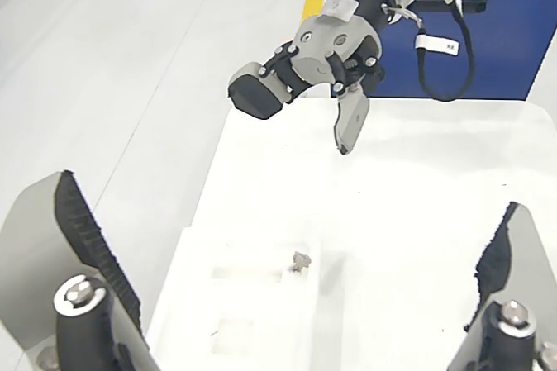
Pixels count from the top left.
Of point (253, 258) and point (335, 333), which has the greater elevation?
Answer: point (253, 258)
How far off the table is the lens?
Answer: approximately 0.501m
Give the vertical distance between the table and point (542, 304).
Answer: approximately 0.408m
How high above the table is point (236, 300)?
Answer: approximately 0.025m
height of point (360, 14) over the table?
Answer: approximately 0.333m
